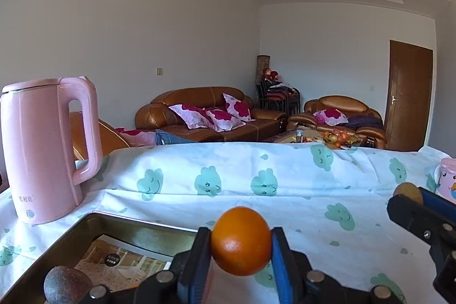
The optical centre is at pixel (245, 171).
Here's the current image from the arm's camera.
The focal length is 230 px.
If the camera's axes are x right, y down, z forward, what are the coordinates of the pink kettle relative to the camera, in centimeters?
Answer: [-27.9, -0.8, 25.5]
